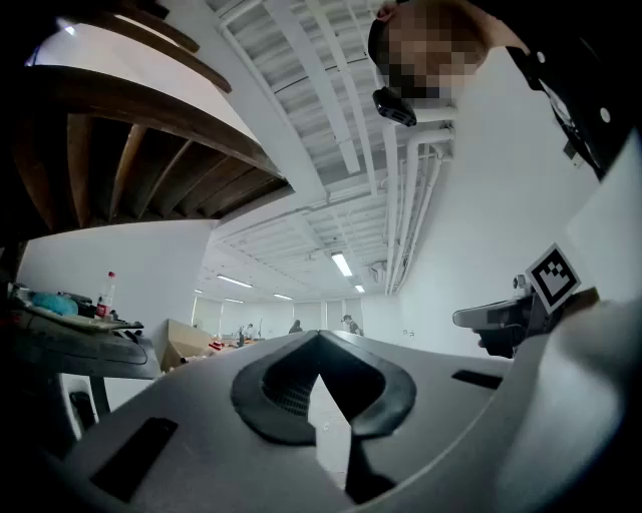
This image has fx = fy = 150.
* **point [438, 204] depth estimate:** 4 feet
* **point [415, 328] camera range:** 10 feet
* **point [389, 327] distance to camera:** 15 feet
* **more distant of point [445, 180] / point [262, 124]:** Point [445, 180]
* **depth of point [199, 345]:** 4 feet
